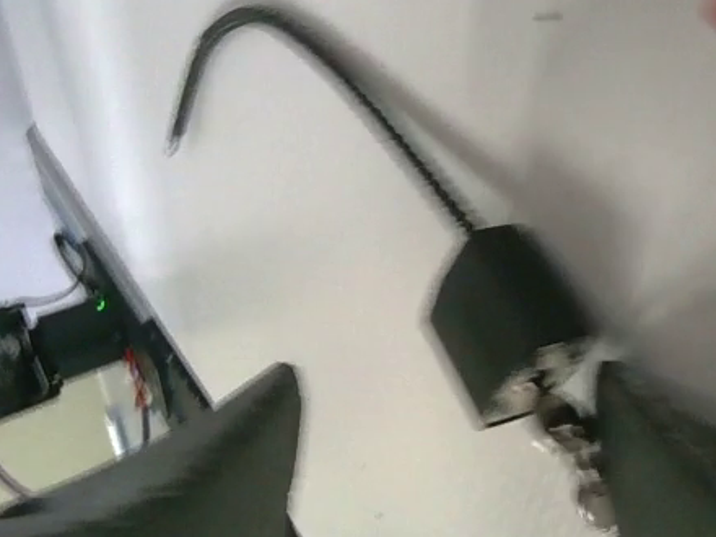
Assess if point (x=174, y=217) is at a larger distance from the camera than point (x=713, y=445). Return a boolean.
true
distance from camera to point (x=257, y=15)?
roughly 23.1 cm
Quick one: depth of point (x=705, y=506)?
roughly 7.8 cm
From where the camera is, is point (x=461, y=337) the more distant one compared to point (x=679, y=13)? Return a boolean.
true
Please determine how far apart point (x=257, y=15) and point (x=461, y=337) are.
roughly 13.6 cm
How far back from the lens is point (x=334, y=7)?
roughly 19.3 cm
